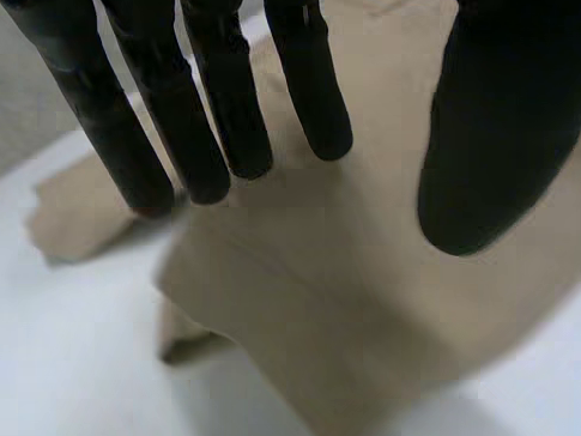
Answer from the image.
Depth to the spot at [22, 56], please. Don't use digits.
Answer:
six hundred twenty-eight millimetres
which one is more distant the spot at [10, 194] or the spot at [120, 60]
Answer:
the spot at [120, 60]
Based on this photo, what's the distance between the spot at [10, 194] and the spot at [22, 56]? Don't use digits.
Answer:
one hundred ninety millimetres
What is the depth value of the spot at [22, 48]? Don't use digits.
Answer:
six hundred twenty-five millimetres
